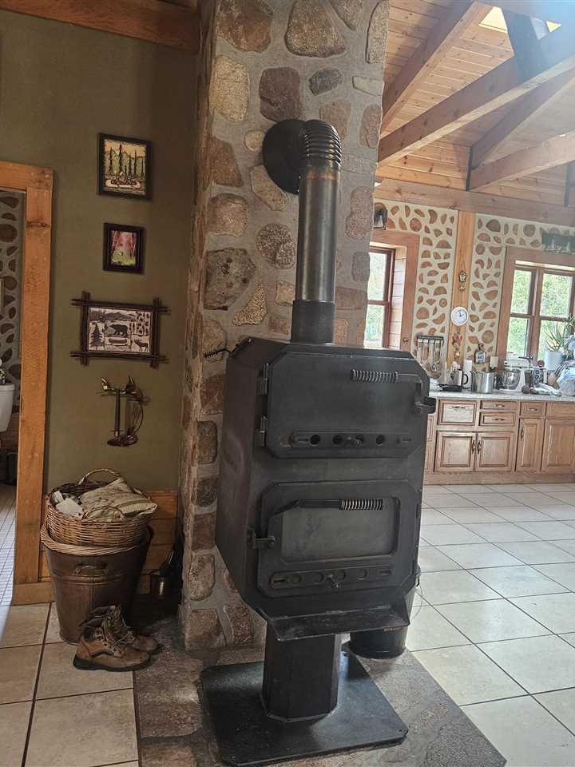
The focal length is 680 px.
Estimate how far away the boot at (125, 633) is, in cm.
289.2
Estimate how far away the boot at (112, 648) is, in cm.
278.1
